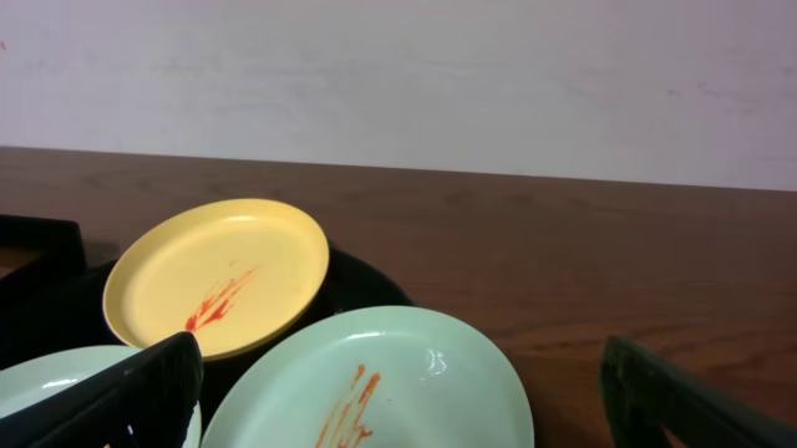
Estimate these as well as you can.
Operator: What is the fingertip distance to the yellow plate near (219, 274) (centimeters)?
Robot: roughly 33.1 centimetres
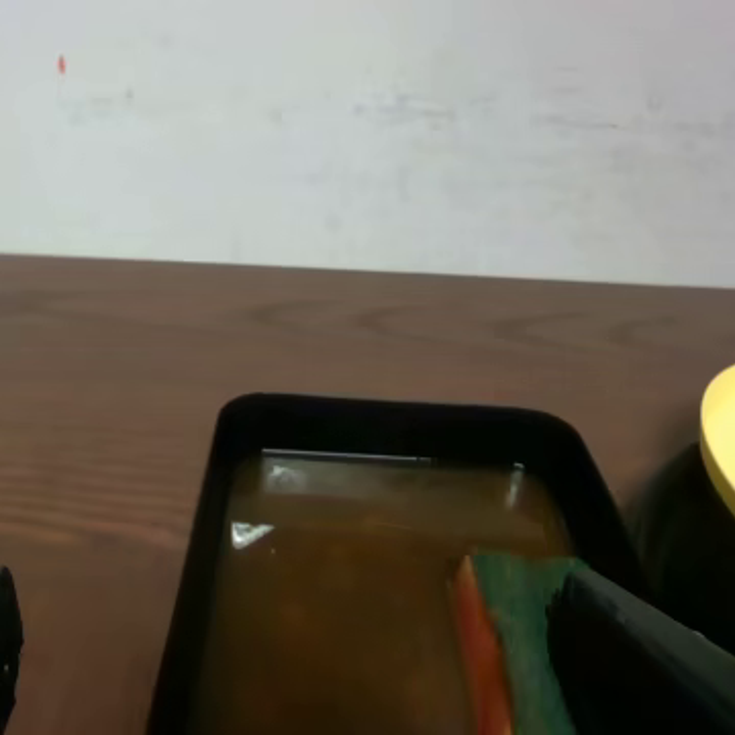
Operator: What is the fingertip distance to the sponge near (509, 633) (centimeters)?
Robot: roughly 18.5 centimetres
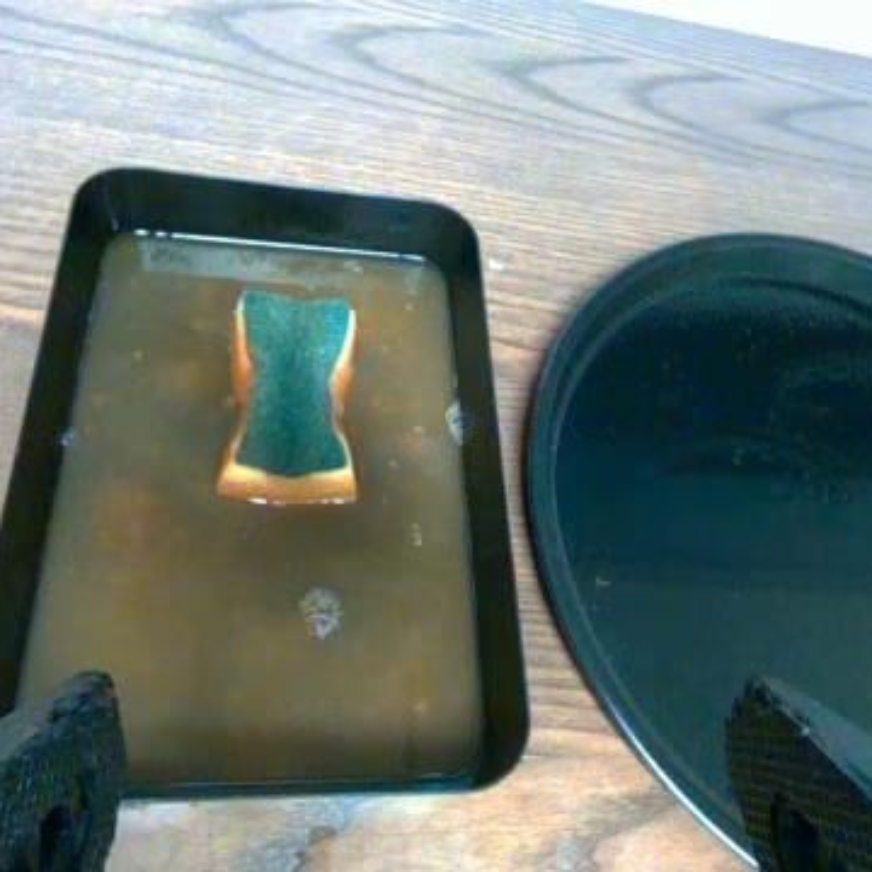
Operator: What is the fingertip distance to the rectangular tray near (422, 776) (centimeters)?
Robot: roughly 22.1 centimetres
